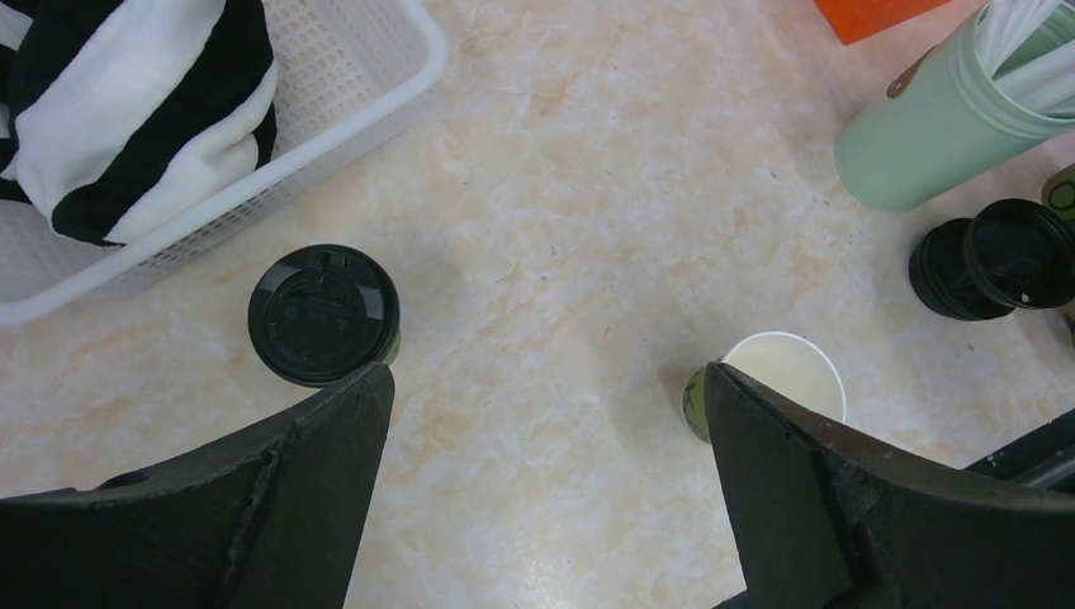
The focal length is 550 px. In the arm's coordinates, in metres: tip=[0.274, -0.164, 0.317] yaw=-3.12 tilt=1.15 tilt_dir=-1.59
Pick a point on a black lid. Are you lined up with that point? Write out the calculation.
Black lid: at (322, 317)
Going straight down, the gripper lands at: (513, 432)
Offset right in the image ~ -0.119 m
Offset up in the image ~ 0.060 m
Image right, in the arm's axes = (cos(yaw), sin(yaw)) = (cos(-3.12), sin(-3.12)) = (-1.000, -0.022)
Image up, in the arm's axes = (-sin(yaw), cos(yaw)) = (0.022, -1.000)
Move = offset right * image right + offset up * image up = -0.119 * (-1.000, -0.022) + 0.060 * (0.022, -1.000) = (0.120, -0.057) m
Target = tip + move = (0.274, -0.164) + (0.120, -0.057) = (0.394, -0.221) m
Distance to move = sqrt(0.120**2 + (-0.057)**2) = 0.133 m
Lined up (within 0.02 m)? 0.133 >= 0.02, so no
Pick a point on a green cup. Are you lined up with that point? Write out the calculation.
Green cup: at (946, 127)
Going straight down, the gripper lands at: (513, 432)
Offset right in the image ~ 0.326 m
Offset up in the image ~ 0.222 m
Image right, in the arm's axes = (cos(yaw), sin(yaw)) = (cos(-3.12), sin(-3.12)) = (-1.000, -0.022)
Image up, in the arm's axes = (-sin(yaw), cos(yaw)) = (0.022, -1.000)
Move = offset right * image right + offset up * image up = 0.326 * (-1.000, -0.022) + 0.222 * (0.022, -1.000) = (-0.321, -0.229) m
Target = tip + move = (0.274, -0.164) + (-0.321, -0.229) = (-0.047, -0.393) m
Distance to move = sqrt((-0.321)**2 + (-0.229)**2) = 0.394 m
Lined up (within 0.02 m)? 0.394 >= 0.02, so no
